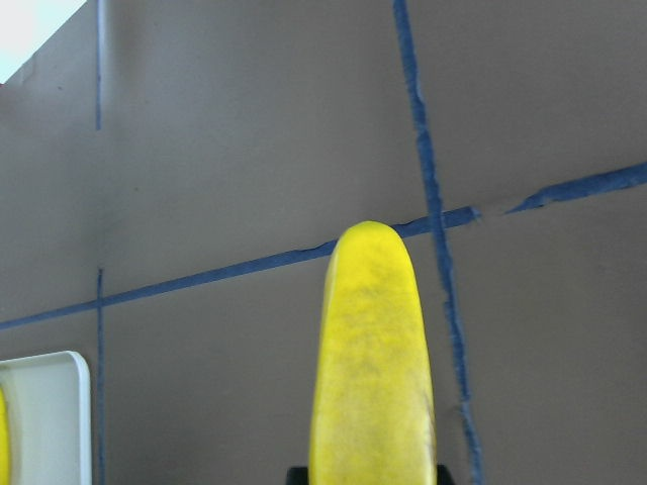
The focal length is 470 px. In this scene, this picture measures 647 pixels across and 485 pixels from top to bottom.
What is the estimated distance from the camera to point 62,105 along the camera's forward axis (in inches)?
24.79

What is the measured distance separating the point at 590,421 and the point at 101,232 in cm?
49.9

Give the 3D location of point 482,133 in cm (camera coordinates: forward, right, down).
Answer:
(27.5, 9.3, -6.3)

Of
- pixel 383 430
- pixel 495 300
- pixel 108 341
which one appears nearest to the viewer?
pixel 383 430

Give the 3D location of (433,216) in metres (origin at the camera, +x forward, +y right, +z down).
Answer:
(0.288, 0.067, -0.015)

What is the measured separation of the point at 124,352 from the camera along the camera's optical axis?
0.479 meters

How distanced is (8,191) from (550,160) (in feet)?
2.510

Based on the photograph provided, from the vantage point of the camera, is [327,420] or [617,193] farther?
[617,193]

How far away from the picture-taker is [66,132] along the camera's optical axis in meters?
0.613

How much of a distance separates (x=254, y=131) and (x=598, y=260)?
0.273 m

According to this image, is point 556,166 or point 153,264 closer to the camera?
point 556,166

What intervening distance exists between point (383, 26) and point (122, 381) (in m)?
0.410

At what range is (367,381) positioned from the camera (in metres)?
0.135

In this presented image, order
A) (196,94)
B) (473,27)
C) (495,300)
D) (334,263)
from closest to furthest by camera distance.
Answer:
1. (334,263)
2. (495,300)
3. (473,27)
4. (196,94)

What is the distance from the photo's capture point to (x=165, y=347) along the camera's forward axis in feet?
1.438

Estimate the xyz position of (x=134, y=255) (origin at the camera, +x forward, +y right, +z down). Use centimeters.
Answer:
(48.5, -19.7, 1.5)

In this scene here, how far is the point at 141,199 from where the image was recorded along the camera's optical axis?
489mm

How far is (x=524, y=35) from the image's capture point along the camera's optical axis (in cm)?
26.6

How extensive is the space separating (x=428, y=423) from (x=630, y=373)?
0.485 feet

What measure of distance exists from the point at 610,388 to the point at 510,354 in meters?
0.048

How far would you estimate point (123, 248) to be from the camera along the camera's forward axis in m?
0.498

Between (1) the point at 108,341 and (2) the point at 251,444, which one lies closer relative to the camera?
(2) the point at 251,444

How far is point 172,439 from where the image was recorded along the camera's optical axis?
0.419 m
